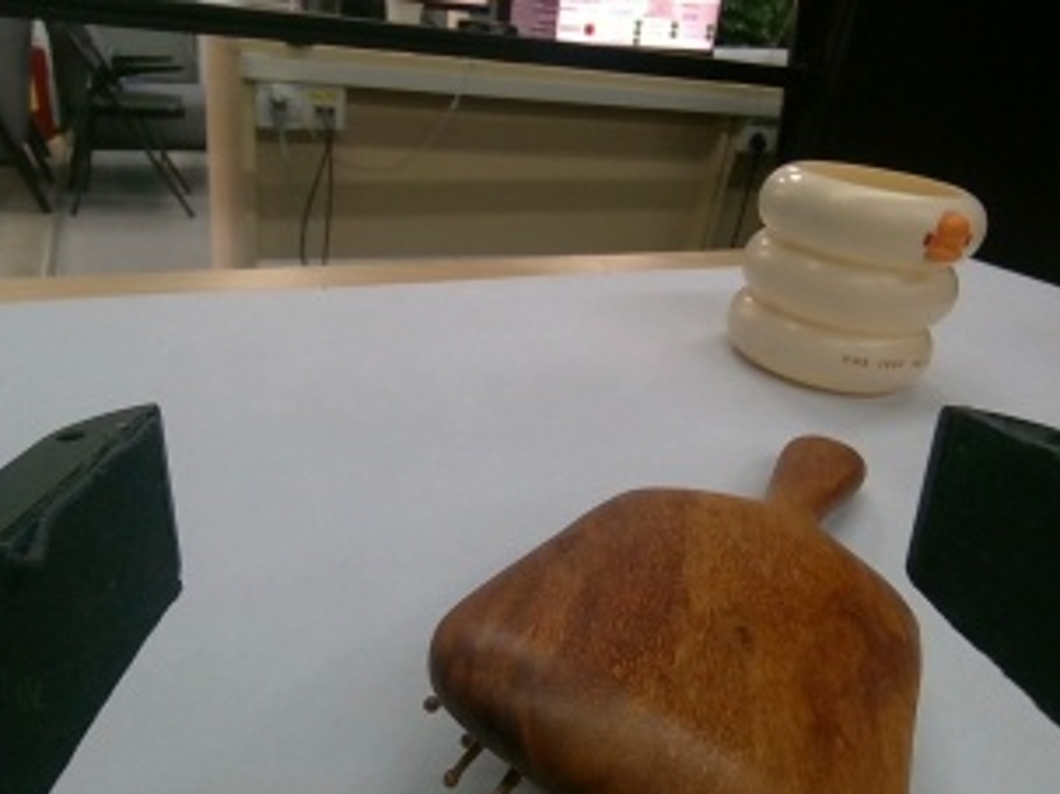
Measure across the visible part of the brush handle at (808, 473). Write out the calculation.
Actual size ≈ 2.9 cm
Edges: (779, 464), (855, 489)
Size in pixels = sqrt((855 - 779)^2 + (489 - 464)^2) = 80 px
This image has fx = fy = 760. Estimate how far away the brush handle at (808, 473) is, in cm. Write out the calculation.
Depth = focal length * actual size / size in pixels = 760 * 2.9 / 80 = 27.6 cm
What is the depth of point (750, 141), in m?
1.94
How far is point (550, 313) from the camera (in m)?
0.45
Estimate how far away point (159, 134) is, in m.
3.21
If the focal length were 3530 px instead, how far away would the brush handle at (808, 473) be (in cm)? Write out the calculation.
Depth = focal length * actual size / size in pixels = 3530 * 2.9 / 80 = 128.0 cm
